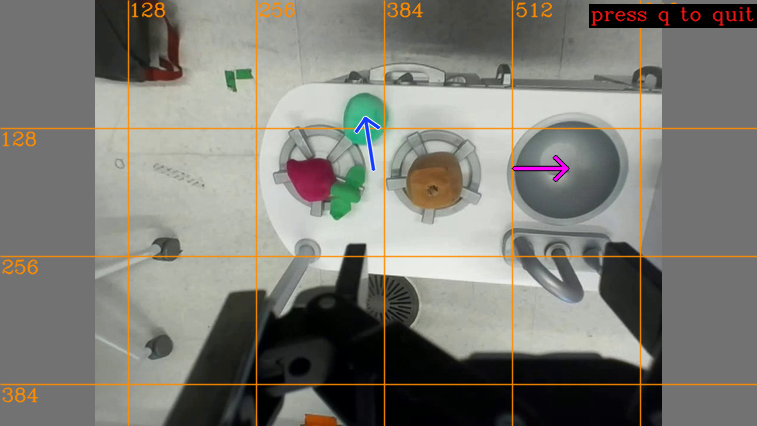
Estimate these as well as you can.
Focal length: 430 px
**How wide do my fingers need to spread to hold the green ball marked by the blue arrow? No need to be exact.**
62 millimeters

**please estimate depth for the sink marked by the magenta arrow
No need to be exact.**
627 millimeters

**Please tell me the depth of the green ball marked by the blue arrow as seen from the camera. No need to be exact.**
567 millimeters

